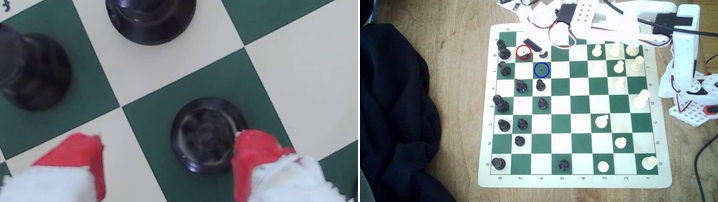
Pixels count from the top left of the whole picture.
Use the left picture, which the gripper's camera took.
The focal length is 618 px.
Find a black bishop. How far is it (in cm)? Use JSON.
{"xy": [207, 136], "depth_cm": 14.7}
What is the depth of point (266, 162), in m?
0.106
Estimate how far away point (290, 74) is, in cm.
16.5
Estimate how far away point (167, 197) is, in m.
0.161
